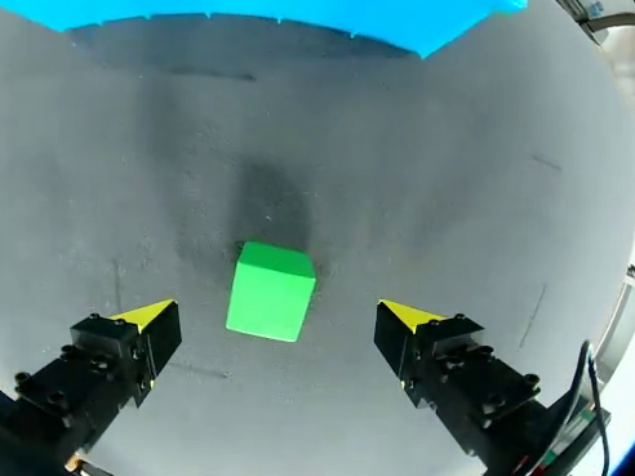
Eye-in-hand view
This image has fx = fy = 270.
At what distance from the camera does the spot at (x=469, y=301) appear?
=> Around 5.6in.
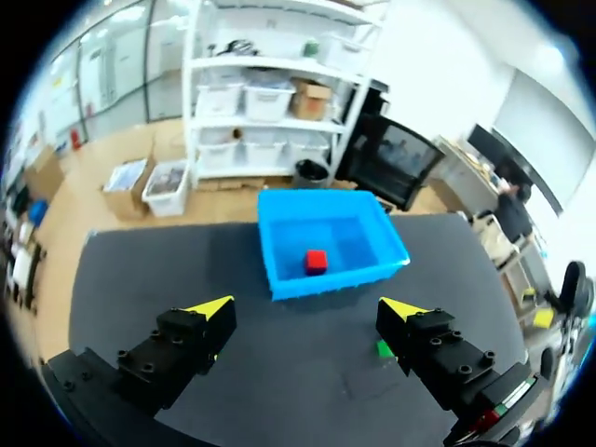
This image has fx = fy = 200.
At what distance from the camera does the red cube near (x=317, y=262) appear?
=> Around 11.8in.
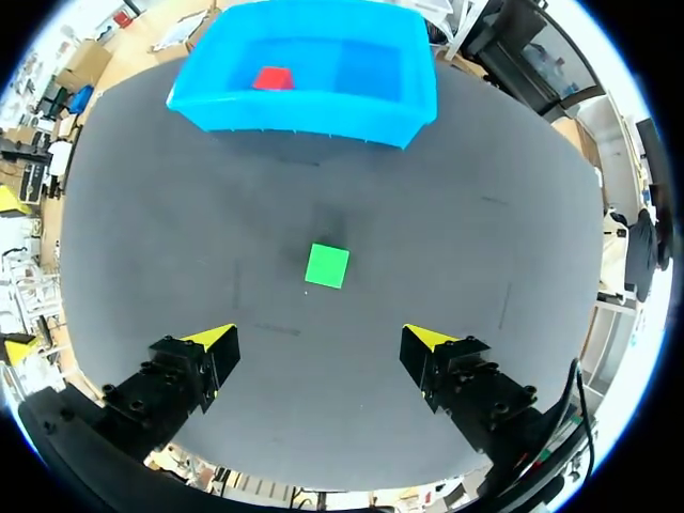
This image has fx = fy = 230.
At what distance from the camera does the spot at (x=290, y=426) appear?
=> Around 8.1in.
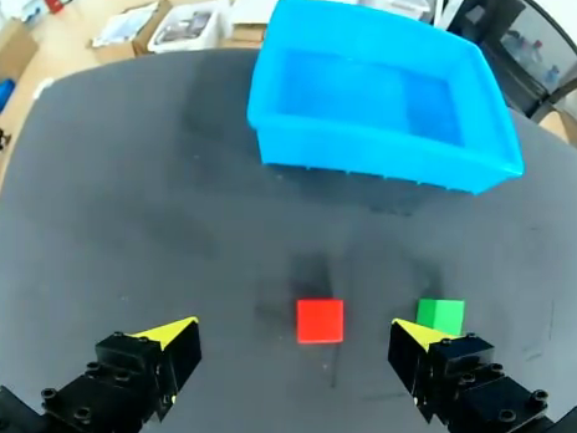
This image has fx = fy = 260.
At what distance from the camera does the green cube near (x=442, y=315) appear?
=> Around 6.5in.
